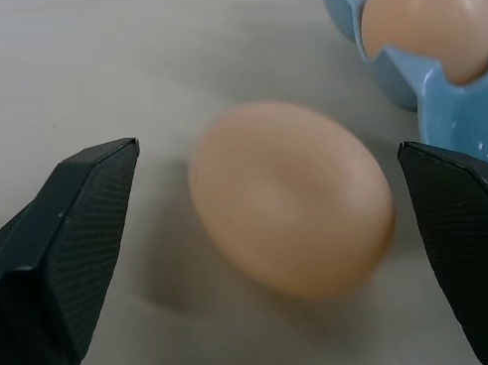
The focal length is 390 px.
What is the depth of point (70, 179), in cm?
7.1
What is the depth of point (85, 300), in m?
0.068
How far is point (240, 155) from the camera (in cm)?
9.1
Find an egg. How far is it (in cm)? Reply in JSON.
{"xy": [290, 194], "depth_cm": 8.2}
